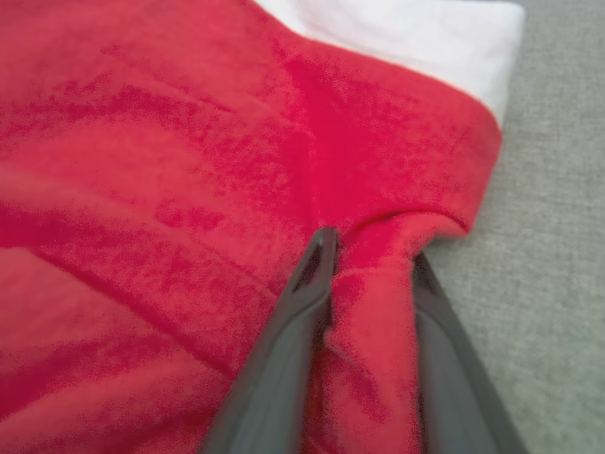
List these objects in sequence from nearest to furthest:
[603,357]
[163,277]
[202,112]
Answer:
[603,357] < [163,277] < [202,112]

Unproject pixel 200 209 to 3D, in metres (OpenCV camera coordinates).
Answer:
(-0.026, -0.005, 0.101)

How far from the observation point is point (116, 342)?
85mm

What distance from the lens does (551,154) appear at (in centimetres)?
9.9

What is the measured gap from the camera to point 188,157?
4.25 inches

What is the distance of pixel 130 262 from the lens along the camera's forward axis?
0.09 metres

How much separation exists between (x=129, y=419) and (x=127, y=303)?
2.4 cm

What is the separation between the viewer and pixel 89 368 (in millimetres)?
83

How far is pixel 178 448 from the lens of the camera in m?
0.07

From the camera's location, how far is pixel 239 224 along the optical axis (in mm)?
100

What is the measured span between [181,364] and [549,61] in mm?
153

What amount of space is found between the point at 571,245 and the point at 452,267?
0.03 metres

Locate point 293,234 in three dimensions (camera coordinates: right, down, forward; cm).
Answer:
(-0.2, 0.2, 9.9)

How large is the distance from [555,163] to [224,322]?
0.10 meters

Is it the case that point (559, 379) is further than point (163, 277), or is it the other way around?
point (163, 277)

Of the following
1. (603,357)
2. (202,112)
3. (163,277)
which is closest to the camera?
(603,357)

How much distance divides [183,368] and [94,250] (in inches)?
1.40

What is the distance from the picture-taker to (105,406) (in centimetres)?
7.7

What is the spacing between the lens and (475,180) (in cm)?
8.8

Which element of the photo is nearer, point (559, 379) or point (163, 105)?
point (559, 379)

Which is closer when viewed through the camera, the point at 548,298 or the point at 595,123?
the point at 548,298

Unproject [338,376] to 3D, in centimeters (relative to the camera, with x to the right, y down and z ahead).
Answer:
(0.7, 2.8, 7.2)

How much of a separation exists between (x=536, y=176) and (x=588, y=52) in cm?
7.1
